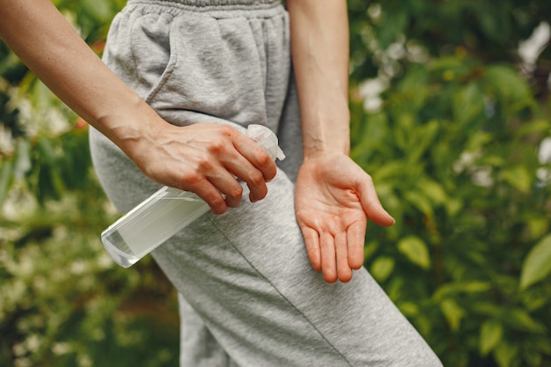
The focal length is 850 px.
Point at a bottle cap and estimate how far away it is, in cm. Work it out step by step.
Location: (266, 140)
Edges: (250, 125), (284, 158)
Size in the image = √((284 - 250)² + (158 - 125)²) = 47 px
Actual size ≈ 3.9 cm
Depth = focal length × actual size / size in the image = 850 × 3.9 / 47 = 70.5 cm
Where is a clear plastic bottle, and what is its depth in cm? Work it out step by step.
Location: (166, 214)
Edges: (108, 253), (275, 136)
Size in the image = √((275 - 108)² + (253 - 136)²) = 204 px
Actual size ≈ 16.4 cm
Depth = focal length × actual size / size in the image = 850 × 16.4 / 204 = 68.3 cm
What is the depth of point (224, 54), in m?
0.713
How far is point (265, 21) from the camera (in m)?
0.755
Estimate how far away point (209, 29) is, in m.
0.707
